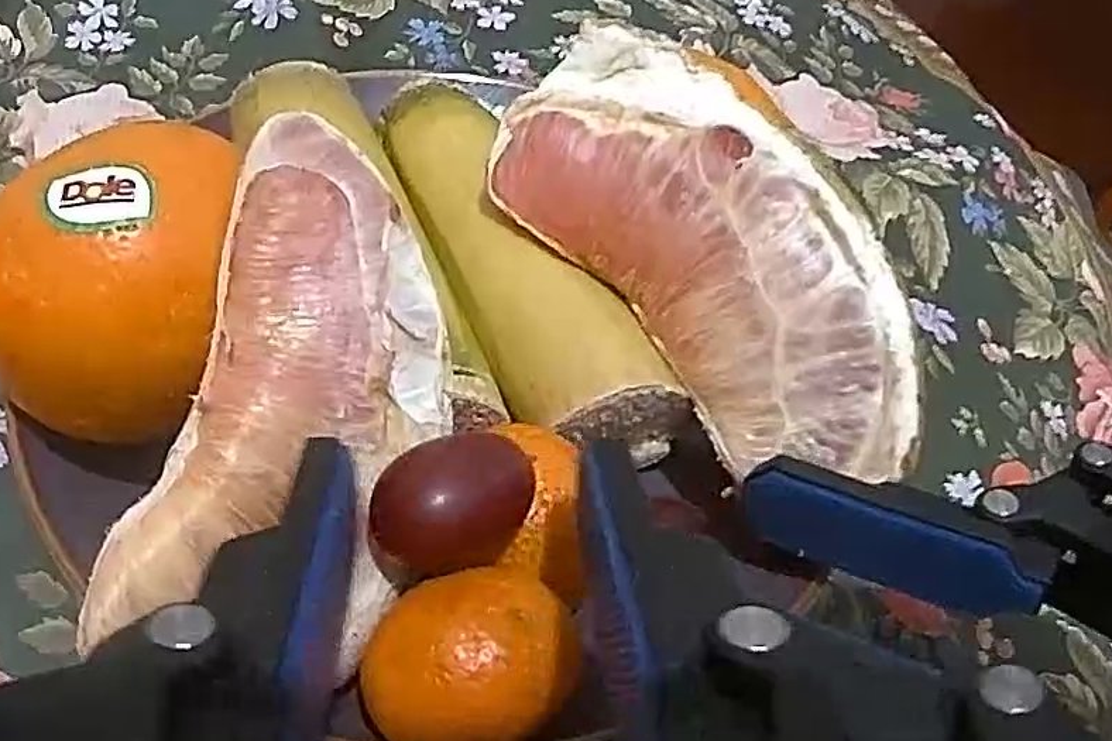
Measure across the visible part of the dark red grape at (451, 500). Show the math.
Real size: about 2.0 cm
Edge pixels: (436, 439), (468, 569)
Size in the image = sqrt((468 - 436)^2 + (569 - 439)^2) = 134 px
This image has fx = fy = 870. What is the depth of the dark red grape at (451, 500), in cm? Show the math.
Depth = focal length * real size / size in the image = 870 * 2.0 / 134 = 13.0 cm
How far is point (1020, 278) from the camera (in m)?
0.272
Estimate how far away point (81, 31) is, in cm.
26.4
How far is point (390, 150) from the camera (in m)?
0.221
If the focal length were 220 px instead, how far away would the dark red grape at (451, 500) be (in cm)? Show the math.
Depth = focal length * real size / size in the image = 220 * 2.0 / 134 = 3.3 cm
